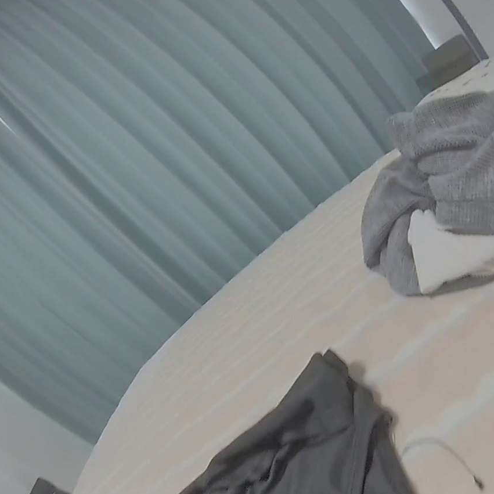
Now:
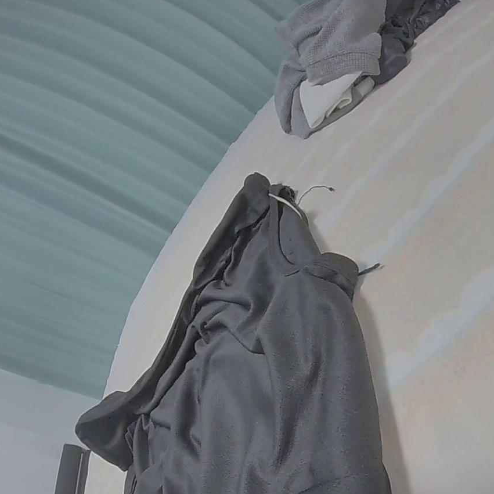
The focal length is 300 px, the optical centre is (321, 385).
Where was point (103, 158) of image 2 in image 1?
[149, 206]
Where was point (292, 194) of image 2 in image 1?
[390, 423]
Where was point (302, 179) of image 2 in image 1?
[406, 390]
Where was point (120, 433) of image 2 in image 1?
out of view
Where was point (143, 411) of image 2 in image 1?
out of view
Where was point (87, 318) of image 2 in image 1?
[94, 360]
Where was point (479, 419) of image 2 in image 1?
out of view
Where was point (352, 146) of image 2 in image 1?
out of view
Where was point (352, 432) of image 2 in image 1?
out of view
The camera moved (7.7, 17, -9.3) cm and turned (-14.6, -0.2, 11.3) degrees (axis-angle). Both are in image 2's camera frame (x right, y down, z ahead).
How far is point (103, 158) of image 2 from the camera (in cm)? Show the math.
In image 1: (149, 206)
Lens distortion: too large to triangulate
Depth: about 103.4 cm
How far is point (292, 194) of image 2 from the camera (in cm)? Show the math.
In image 1: (390, 423)
Lens distortion: too large to triangulate
Depth: about 28.8 cm
